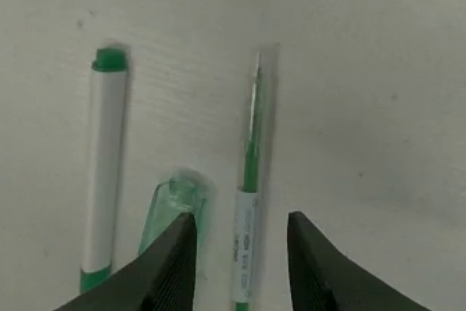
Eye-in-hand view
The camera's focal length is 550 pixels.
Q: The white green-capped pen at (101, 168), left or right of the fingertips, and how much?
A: 56 millimeters left
